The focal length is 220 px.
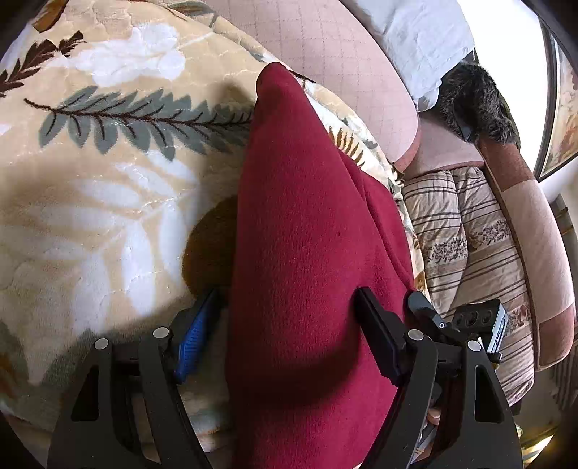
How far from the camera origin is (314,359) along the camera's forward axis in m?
0.080

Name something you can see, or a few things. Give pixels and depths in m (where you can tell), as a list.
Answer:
- beige leaf-patterned blanket [90,187]
- striped quilt [469,245]: 0.464 m
- dark red fleece garment [307,234]: 0.097 m

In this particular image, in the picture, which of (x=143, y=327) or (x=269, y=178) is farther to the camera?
(x=269, y=178)

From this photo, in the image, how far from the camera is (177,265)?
9.4 cm

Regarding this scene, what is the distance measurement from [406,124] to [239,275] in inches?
21.51

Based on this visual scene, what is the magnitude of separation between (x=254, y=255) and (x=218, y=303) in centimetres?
3.1

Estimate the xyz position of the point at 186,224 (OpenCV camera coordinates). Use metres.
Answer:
(-0.049, -0.007, 0.102)

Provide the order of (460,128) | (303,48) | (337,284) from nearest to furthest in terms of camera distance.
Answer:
(337,284), (303,48), (460,128)

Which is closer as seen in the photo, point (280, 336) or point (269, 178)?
point (280, 336)

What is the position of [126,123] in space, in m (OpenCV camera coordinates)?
(-0.091, -0.065, 0.091)

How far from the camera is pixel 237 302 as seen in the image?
0.093 metres

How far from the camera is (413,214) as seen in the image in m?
0.528

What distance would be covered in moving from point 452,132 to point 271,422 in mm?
860

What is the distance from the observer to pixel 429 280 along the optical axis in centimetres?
47.4

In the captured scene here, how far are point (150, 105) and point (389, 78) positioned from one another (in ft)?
1.587

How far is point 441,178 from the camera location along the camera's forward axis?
1.705 feet

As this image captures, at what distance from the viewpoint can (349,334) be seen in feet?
0.303

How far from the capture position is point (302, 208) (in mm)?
101
